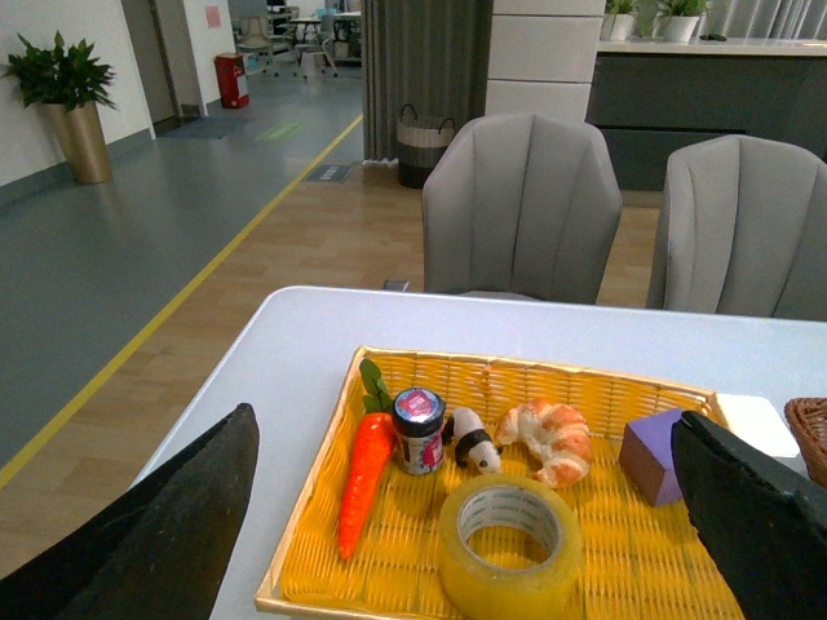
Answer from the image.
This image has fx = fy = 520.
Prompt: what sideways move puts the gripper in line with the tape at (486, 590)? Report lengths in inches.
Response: Right by 1.7 inches.

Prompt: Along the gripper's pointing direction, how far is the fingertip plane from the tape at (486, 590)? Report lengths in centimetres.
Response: 13.9 centimetres.

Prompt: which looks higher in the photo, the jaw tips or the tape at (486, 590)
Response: The jaw tips.

